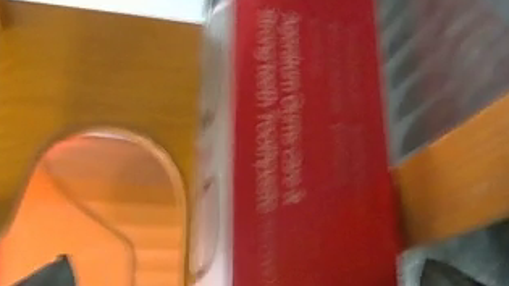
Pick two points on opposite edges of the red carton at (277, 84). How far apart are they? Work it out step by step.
True span ≈ 4.6 cm
Edge pixels: (204, 84), (380, 84)
Span in the image = 380 − 204 = 176 px
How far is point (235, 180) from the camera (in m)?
0.136
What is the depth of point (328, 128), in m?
0.147
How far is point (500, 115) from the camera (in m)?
0.114
